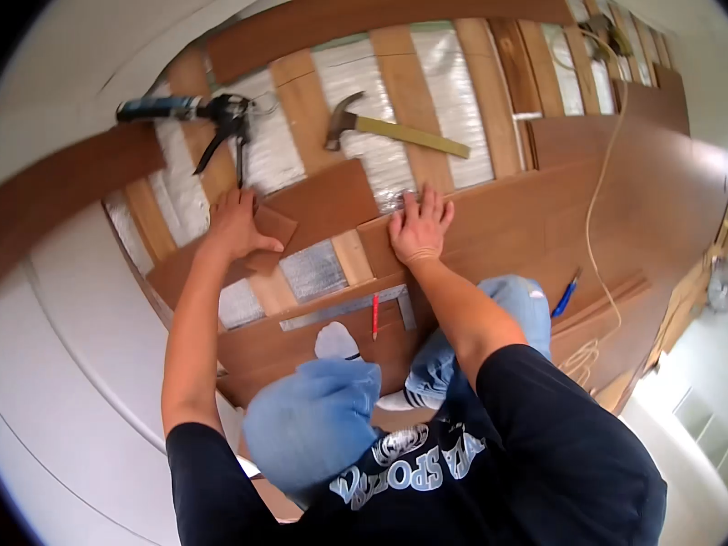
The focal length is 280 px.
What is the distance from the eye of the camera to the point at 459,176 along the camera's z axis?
22.37 inches

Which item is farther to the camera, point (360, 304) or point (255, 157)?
point (360, 304)

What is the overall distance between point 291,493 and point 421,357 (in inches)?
20.09

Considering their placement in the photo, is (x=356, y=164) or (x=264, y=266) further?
(x=264, y=266)

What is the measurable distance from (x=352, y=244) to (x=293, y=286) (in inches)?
6.42

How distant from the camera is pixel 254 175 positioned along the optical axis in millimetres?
506

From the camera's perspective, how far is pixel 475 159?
21.66 inches

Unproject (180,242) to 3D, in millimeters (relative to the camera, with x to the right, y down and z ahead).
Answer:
(-408, -69, 528)

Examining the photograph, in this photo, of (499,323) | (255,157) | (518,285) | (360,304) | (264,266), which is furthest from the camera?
(360,304)

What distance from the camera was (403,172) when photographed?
54.5cm

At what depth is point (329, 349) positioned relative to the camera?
0.635 meters

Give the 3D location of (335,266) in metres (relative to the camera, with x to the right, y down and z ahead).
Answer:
(-0.063, -0.013, 0.611)

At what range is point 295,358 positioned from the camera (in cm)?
66.8

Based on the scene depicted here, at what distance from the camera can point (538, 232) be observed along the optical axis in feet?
2.063

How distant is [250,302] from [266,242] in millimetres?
194

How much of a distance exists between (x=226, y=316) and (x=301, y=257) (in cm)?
24.9

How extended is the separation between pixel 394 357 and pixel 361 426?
0.394 meters

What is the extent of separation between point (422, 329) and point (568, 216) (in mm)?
535

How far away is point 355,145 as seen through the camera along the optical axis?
0.511m

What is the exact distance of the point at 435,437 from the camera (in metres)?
0.295

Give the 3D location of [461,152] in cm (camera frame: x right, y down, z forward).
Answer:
(19.6, -25.0, 51.9)

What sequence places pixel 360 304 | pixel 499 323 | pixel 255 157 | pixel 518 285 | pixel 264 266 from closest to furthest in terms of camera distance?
pixel 499 323
pixel 518 285
pixel 255 157
pixel 264 266
pixel 360 304

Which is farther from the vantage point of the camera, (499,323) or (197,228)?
(197,228)
